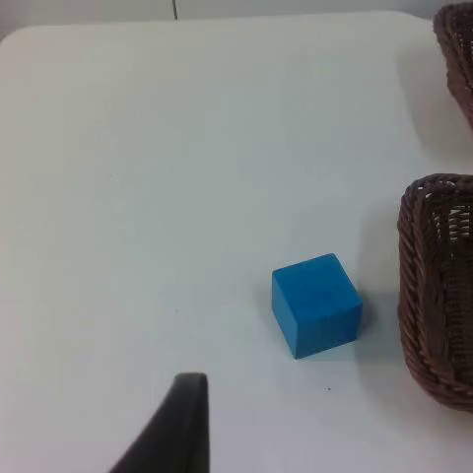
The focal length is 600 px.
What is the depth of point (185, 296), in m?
0.483
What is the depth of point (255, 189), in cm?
55.5
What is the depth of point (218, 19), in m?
0.750
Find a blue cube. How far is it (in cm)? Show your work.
Position in the image: (315, 301)
Opposite edges: (302, 262), (331, 347)
Span in pixels = sqrt((331 - 302)^2 + (347 - 262)^2) = 90 px
Physical span: about 6.5 cm
Depth = focal length * physical span / span in pixels = 600 * 6.5 / 90 = 43.3 cm
